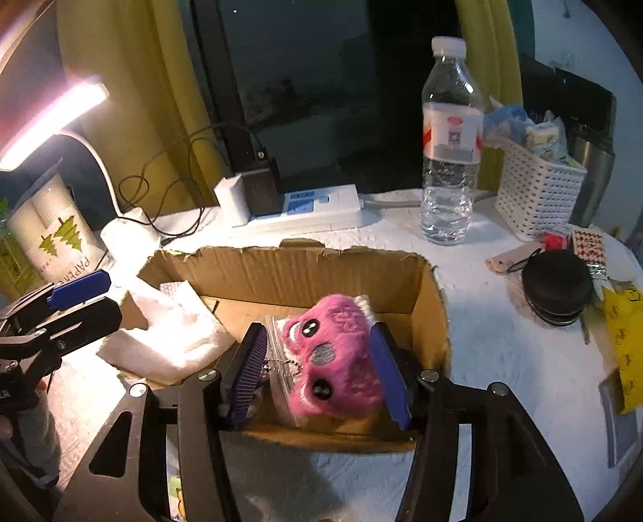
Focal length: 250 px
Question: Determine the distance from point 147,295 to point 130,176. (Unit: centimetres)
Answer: Looks like 36.6cm.

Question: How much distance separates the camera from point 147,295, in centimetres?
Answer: It's 18.8cm away.

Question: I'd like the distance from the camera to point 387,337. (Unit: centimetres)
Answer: 10.2cm.

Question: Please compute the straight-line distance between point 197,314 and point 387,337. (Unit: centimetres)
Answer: Straight line: 16.9cm.

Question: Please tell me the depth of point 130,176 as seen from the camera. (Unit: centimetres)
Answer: Its depth is about 38.2cm.

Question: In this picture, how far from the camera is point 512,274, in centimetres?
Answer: Maybe 20.9cm.

